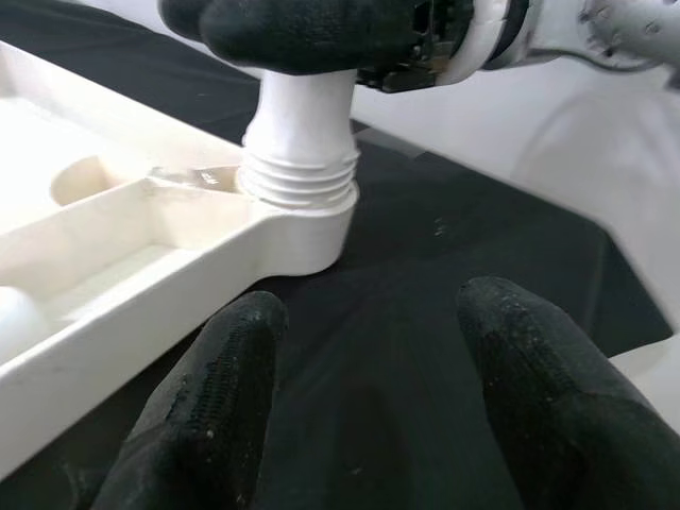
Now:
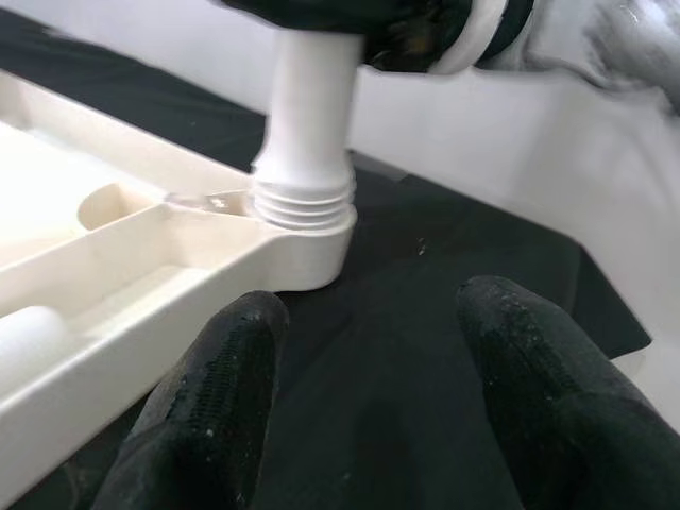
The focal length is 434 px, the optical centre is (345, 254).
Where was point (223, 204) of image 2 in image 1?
[214, 180]
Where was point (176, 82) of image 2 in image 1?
[183, 50]
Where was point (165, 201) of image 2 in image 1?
[148, 175]
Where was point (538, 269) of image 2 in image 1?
[560, 255]
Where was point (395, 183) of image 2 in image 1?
[410, 159]
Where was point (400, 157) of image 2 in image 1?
[415, 132]
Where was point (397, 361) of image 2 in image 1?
[401, 355]
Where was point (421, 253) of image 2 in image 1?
[437, 234]
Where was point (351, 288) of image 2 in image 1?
[355, 273]
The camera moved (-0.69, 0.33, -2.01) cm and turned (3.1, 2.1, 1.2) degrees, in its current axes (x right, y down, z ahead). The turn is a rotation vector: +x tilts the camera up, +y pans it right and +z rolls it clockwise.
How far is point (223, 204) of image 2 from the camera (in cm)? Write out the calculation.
Match in image 1: (214, 180)
Lens distortion: small
With the camera's turn undone = (214, 180) rotated by (-3.1, -2.1, -1.2) degrees = (196, 206)
Disparity in x = 196 − 223 = -27 px
Pixels from centre = 196 − 345 = -149 px
Depth = (focal length × move right − pixels from centre × move ahead) / disparity = (434 × (-0.69) − (-149) × (-2.01)) / (-27) = (-299.46 − 299.49) / (-27) = -598.95 / (-27) = 22.2 cm
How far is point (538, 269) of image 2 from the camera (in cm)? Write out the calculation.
Match in image 1: (560, 255)
Lens distortion: small
With the camera's turn undone = (560, 255) rotated by (-3.1, -2.1, -1.2) degrees = (541, 274)
Disparity in y = 274 − 269 = 5 px, too small to triangulate
Depth by eye ≈ 33.1 cm
